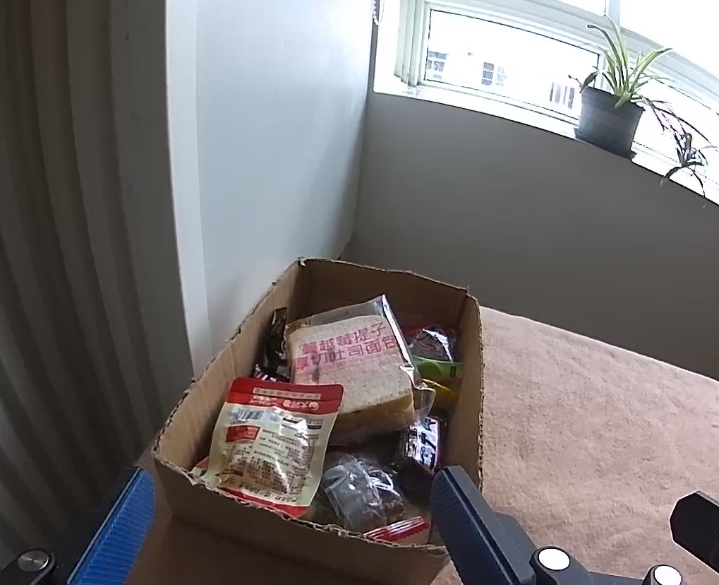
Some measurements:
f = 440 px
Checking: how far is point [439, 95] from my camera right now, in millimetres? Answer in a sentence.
From the lens, point [439, 95] is about 1363 millimetres away.

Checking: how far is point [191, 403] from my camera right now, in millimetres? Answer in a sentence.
From the lens, point [191, 403] is about 233 millimetres away.

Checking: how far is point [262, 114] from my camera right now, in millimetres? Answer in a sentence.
From the lens, point [262, 114] is about 365 millimetres away.

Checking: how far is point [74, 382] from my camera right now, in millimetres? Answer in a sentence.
From the lens, point [74, 382] is about 336 millimetres away.

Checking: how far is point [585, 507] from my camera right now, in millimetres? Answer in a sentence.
From the lens, point [585, 507] is about 266 millimetres away.

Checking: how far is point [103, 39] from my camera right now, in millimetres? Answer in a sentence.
From the lens, point [103, 39] is about 197 millimetres away.

